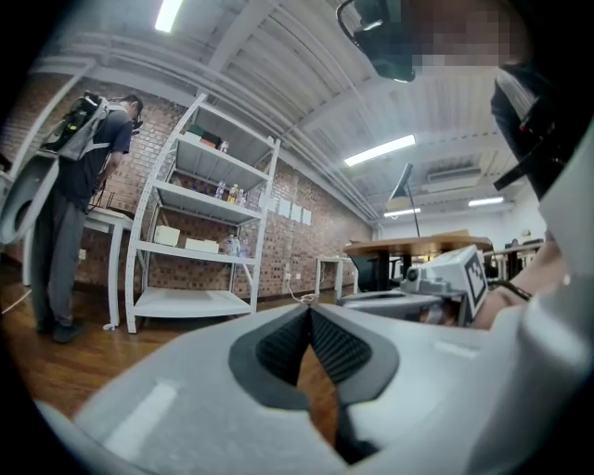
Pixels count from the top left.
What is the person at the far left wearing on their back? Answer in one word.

Backpack

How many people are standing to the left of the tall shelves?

There is one person standing to the left of the shelves.

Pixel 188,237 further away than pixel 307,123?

No.

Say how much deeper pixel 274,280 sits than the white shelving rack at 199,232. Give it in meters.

0.56

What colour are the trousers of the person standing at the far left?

The trousers are dark grey.

